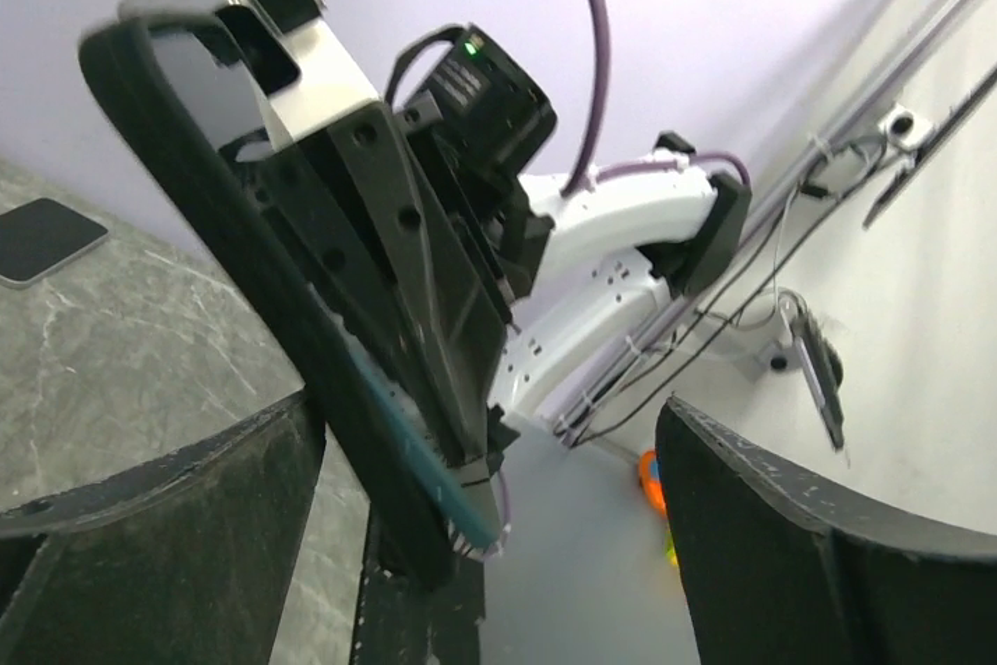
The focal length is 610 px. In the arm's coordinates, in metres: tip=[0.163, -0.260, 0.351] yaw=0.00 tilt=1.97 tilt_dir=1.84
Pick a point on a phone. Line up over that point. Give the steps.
Phone: pixel (344, 372)
Going straight down, the gripper lands at: (448, 461)
Gap right in the picture: about -0.034 m
Gap up in the picture: about -0.018 m (measured in the arm's xy plane; from this camera angle, the point appears above the landing spot)
Picture right, in the arm's axes = (cos(yaw), sin(yaw)) = (cos(0.00), sin(0.00)) = (1.000, 0.000)
Picture up, in the arm's axes = (-sin(yaw), cos(yaw)) = (0.000, 1.000)
Move = gap right * picture right + gap up * picture up = -0.034 * (1.000, 0.000) + (-0.018) * (0.000, 1.000) = (-0.034, -0.018) m
Target = tip + move = (0.163, -0.260) + (-0.034, -0.018) = (0.129, -0.278) m
Distance to move = sqrt((-0.034)^2 + (-0.018)^2) = 0.038 m
Already lined up (within 0.02 m)? 0.038 >= 0.02, so no
